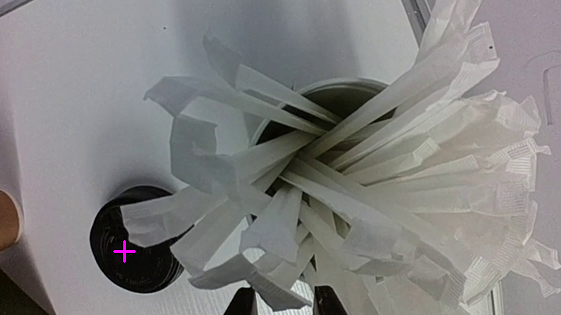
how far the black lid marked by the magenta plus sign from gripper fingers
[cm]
22 centimetres.

